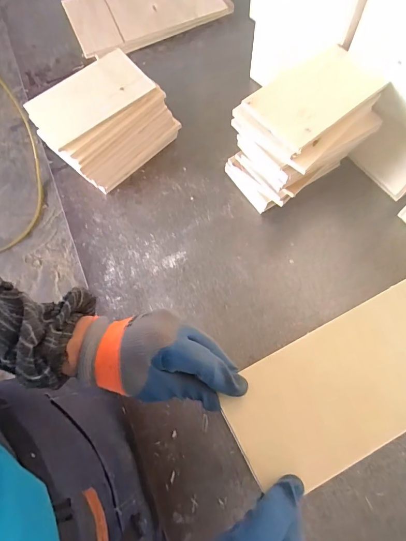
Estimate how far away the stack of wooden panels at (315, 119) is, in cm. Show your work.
Opposite edges: (233, 183), (382, 77)
Actual size ≈ 31.1 cm
Apparent size = sqrt((382 - 233)^2 + (183 - 77)^2) = 183 px
Focal length ≈ 340 px
Depth = focal length * actual size / apparent size = 340 * 31.1 / 183 = 57.8 cm
